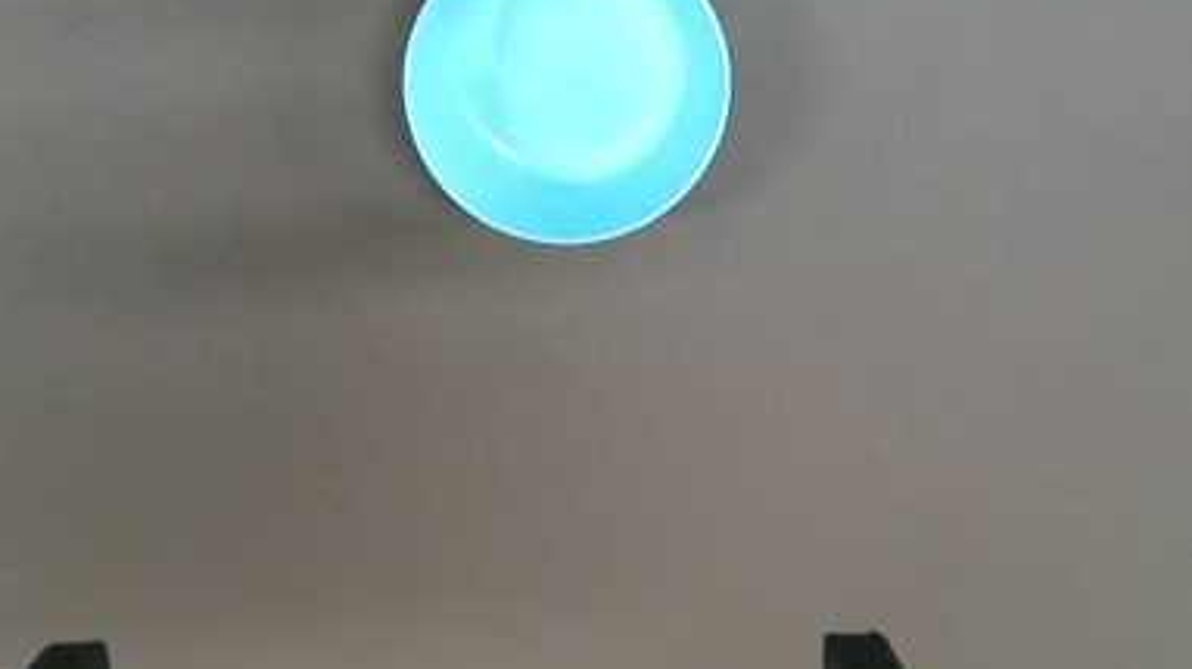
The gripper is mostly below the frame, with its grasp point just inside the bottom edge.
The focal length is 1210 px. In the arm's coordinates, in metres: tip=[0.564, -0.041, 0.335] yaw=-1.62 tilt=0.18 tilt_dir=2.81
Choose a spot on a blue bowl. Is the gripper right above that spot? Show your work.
Blue bowl: pixel (571, 82)
Going straight down, the gripper lands at: (555, 124)
Error right in the picture ≈ 0.006 m
Error up in the picture ≈ 0.017 m
Picture right, in the arm's axes = (cos(yaw), sin(yaw)) = (cos(-1.62), sin(-1.62)) = (-0.049, -0.999)
Picture up, in the arm's axes = (-sin(yaw), cos(yaw)) = (0.999, -0.049)
Move = error right × picture right + error up × picture up = 0.006 × (-0.049, -0.999) + 0.017 × (0.999, -0.049) = (0.017, -0.007) m
New position = tip + move = (0.564, -0.041) + (0.017, -0.007) = (0.581, -0.048) m
Distance to move = √(0.017² + (-0.007)²) = 0.018 m
Lined up (within 0.02 m)? 0.018 < 0.02, so yes
